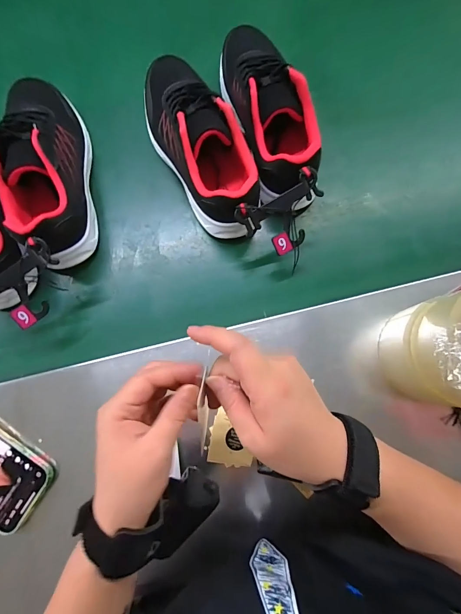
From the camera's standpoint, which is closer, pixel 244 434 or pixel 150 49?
pixel 244 434

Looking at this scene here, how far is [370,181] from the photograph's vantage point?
1.460ft

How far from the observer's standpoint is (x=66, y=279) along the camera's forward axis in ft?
1.321

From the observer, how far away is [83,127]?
0.440m

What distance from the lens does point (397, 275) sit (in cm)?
39.6

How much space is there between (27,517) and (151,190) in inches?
16.03

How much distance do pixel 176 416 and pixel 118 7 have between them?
678 millimetres

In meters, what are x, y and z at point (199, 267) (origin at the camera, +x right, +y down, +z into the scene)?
(-0.041, -0.052, 0.408)

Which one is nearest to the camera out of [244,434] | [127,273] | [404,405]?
[244,434]

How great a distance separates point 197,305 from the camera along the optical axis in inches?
15.60

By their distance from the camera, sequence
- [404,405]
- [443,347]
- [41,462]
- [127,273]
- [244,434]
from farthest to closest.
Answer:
1. [404,405]
2. [127,273]
3. [41,462]
4. [443,347]
5. [244,434]

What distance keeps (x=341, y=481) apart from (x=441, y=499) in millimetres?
103

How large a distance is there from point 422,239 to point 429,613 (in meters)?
0.389

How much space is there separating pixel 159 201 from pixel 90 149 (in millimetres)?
125

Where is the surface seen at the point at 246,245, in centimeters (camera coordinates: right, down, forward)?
(2.2, -8.2, 41.4)

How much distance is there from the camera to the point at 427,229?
0.426 metres

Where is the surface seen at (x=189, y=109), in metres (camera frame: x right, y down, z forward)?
(-0.048, -0.233, 0.366)

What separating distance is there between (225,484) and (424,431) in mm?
290

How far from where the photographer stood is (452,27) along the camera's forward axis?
59.8 centimetres

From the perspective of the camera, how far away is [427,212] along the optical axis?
1.399ft

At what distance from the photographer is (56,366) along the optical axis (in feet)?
1.266

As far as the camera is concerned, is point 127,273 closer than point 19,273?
No

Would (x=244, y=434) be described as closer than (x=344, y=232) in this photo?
Yes
